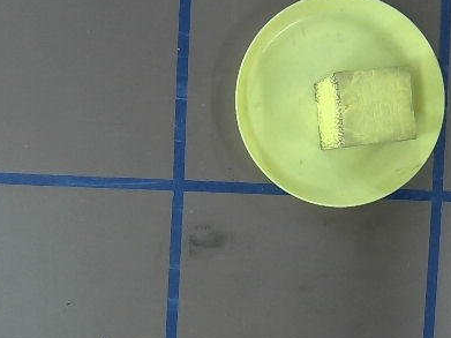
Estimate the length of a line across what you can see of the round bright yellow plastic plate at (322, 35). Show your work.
True size ≈ 18.3 cm
Opposite edges: (235, 99), (443, 99)
Apparent size = 443 - 235 = 208 px
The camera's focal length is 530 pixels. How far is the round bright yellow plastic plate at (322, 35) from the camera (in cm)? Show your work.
Depth = focal length · true size / apparent size = 530 · 18.3 / 208 = 46.6 cm
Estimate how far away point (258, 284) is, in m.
0.483
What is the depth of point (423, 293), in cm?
49.3
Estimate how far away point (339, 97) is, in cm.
41.8
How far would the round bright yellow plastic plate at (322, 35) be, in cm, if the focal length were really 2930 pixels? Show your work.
Depth = focal length · true size / apparent size = 2930 · 18.3 / 208 = 257.8 cm
